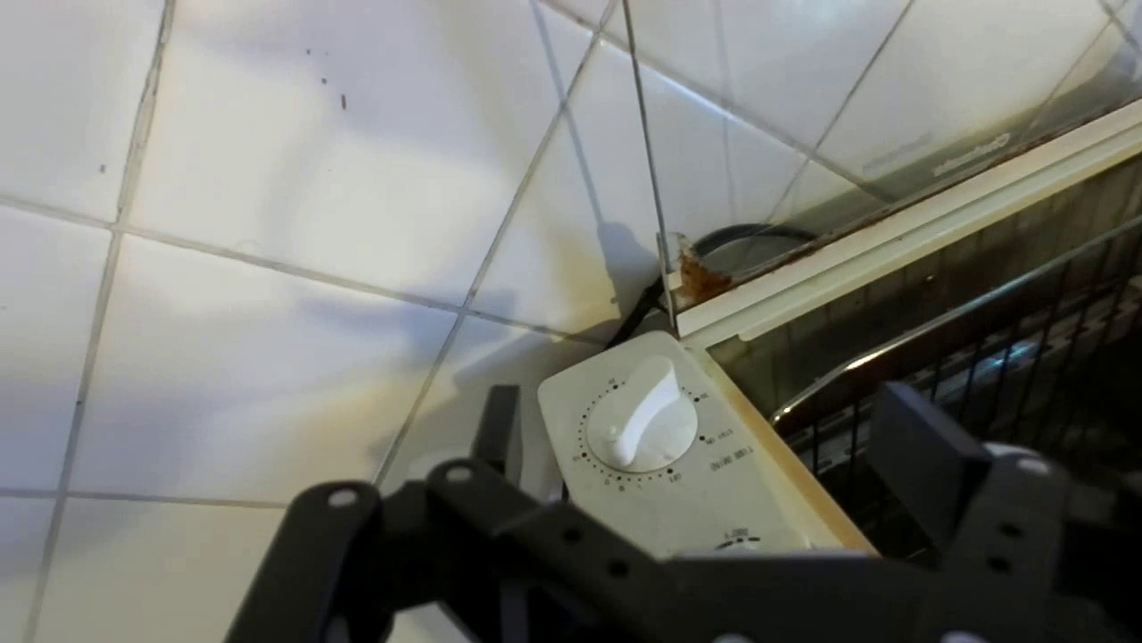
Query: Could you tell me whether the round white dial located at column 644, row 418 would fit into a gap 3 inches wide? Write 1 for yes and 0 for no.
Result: 1
